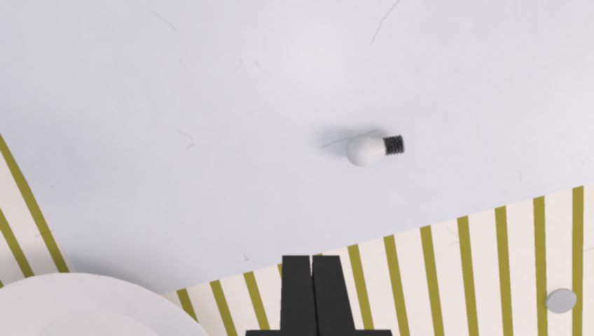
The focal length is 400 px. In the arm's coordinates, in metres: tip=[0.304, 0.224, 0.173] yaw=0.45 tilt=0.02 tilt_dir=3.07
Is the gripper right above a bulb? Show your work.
Bulb: at (372, 148)
Where the gripper would land: (306, 196)
Gap right in the image ≈ 0.039 m
Gap up in the image ≈ 0.039 m
Image right, in the arm's axes = (cos(yaw), sin(yaw)) = (cos(0.45), sin(0.45)) = (0.900, 0.435)
Image up, in the arm's axes = (-sin(yaw), cos(yaw)) = (-0.435, 0.900)
Move = gap right × image right + gap up × image up = 0.039 × (0.900, 0.435) + 0.039 × (-0.435, 0.900) = (0.018, 0.052) m
Goal = tip + move = (0.304, 0.224) + (0.018, 0.052) = (0.322, 0.276) m
Distance to move = √(0.018² + 0.052²) = 0.055 m
Lined up (within 0.02 m)? 0.055 ≥ 0.02, so no
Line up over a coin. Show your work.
Coin: at (560, 300)
Where the gripper would land: (306, 196)
Gap right in the image ≈ 0.189 m
Gap up in the image ≈ -0.081 m
Image right, in the arm's axes = (cos(yaw), sin(yaw)) = (cos(0.45), sin(0.45)) = (0.900, 0.435)
Image up, in the arm's axes = (-sin(yaw), cos(yaw)) = (-0.435, 0.900)
Move = gap right × image right + gap up × image up = 0.189 × (0.900, 0.435) + (-0.081) × (-0.435, 0.900) = (0.205, 0.009) m
Goal = tip + move = (0.304, 0.224) + (0.205, 0.009) = (0.509, 0.233) m
Distance to move = √(0.205² + 0.009²) = 0.205 m
Already lined up (within 0.02 m)? 0.205 ≥ 0.02, so no
